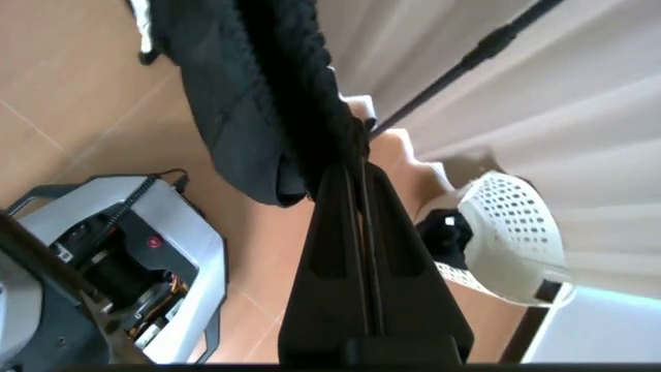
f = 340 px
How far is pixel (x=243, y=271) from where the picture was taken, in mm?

1151

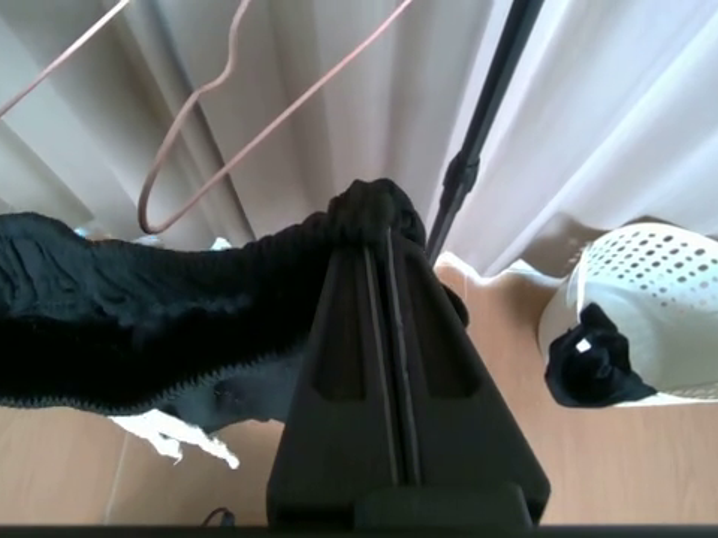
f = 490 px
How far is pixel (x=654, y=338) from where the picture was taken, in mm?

1271

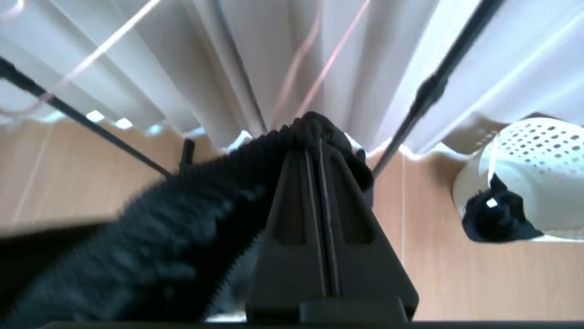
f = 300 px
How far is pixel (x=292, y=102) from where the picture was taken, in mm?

989

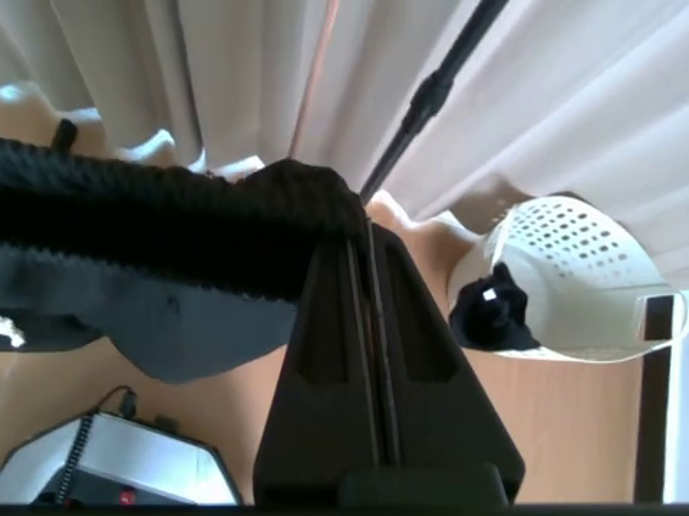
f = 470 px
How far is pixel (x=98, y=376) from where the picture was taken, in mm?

1108

